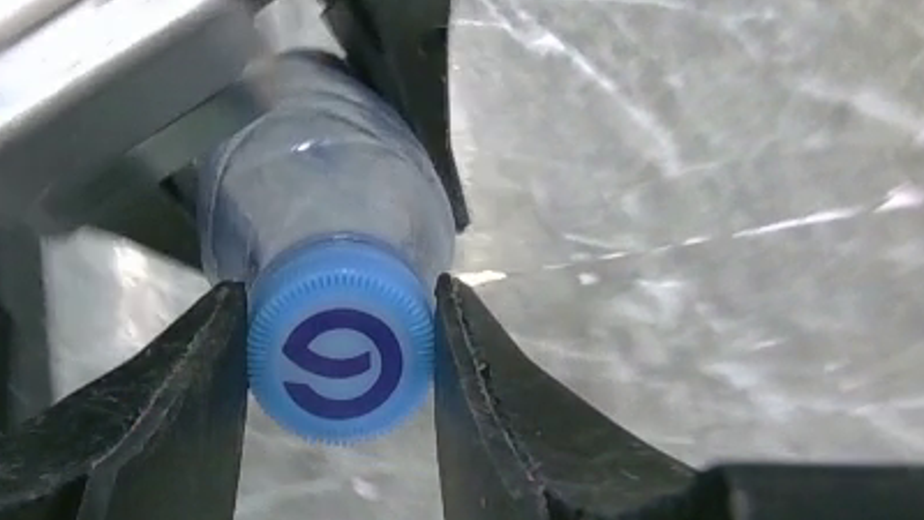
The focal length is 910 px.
If a waterline drawn on the image rose steadily from its bottom edge, which of the bottle @ 324,211 or the small blue ridged plastic cap @ 340,350 would it reach first? Answer: The small blue ridged plastic cap.
If you pan a magnifier upward starting at the photo's bottom edge, which of the small blue ridged plastic cap @ 340,350 or the bottle @ 324,211 does it pass over first? Answer: The small blue ridged plastic cap.
